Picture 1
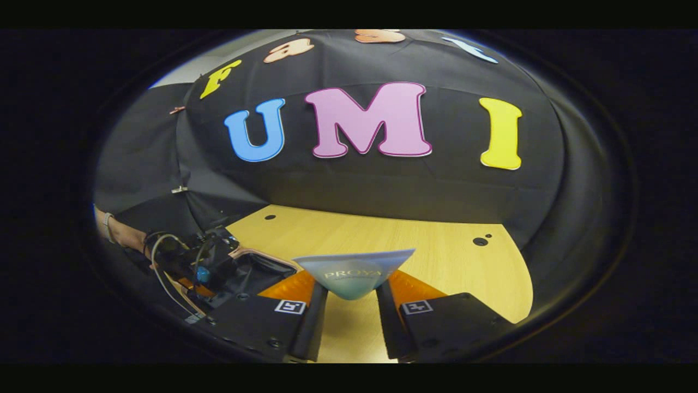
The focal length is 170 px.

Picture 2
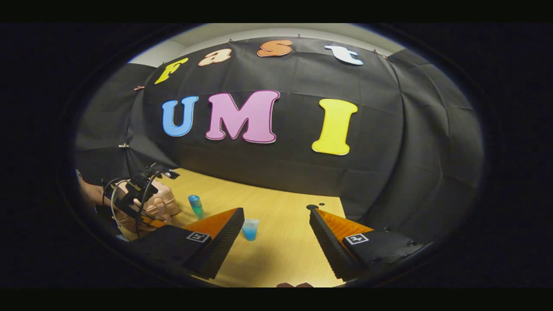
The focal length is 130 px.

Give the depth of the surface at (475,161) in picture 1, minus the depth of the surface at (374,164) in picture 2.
-138 millimeters
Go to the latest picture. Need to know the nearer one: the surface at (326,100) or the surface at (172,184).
The surface at (326,100)
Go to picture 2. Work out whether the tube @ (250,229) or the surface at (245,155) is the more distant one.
The surface at (245,155)
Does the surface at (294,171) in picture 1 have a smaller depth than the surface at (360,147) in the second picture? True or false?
False
